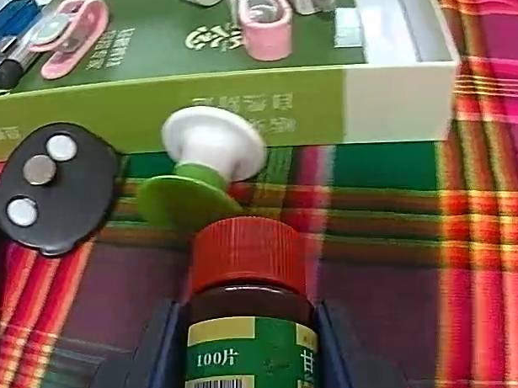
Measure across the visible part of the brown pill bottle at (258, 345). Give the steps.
Actual size ≈ 2.7 cm
Opposite edges: (186, 345), (317, 345)
Apparent size = 317 - 186 = 131 px
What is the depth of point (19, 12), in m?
0.26
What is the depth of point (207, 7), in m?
0.25
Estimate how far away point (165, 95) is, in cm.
16.8
